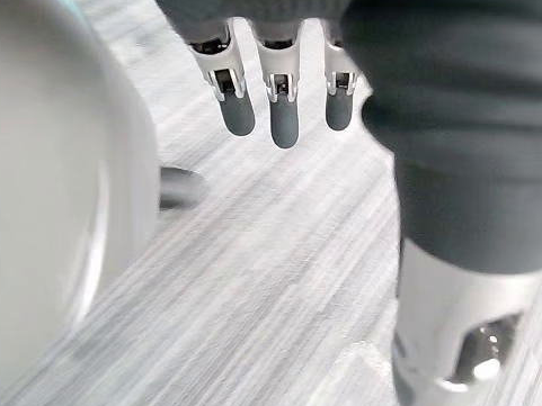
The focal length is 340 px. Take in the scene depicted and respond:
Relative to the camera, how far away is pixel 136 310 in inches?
20.68

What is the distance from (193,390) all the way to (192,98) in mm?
467

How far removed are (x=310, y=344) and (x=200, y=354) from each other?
8.29 inches

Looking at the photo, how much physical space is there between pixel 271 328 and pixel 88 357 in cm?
27.7

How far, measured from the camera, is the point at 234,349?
1.936ft

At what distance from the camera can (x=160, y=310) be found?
1.771 feet

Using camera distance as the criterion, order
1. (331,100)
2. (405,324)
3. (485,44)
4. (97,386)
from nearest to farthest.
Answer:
(485,44) → (405,324) → (331,100) → (97,386)

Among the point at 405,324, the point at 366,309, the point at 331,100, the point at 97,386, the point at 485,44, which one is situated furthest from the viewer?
the point at 366,309

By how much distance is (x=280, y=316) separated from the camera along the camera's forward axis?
630 millimetres

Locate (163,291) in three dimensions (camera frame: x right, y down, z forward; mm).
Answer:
(-161, 134, 542)

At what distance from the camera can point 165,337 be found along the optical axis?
541 mm

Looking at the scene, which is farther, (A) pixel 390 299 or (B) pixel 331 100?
(A) pixel 390 299

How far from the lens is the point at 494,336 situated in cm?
6.1

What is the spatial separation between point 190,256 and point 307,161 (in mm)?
283

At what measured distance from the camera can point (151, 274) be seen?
53.5cm

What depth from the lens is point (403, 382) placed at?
0.111m

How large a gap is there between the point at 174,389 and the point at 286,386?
0.201 meters

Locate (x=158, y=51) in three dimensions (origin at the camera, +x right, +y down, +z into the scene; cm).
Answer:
(-17.8, -24.3, 55.0)

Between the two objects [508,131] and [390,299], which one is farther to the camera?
[390,299]

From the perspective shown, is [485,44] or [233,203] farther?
[233,203]

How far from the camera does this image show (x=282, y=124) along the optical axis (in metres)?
0.188

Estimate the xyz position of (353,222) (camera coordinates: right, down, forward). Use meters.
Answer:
(0.179, 0.041, 0.725)

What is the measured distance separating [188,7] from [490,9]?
0.264ft
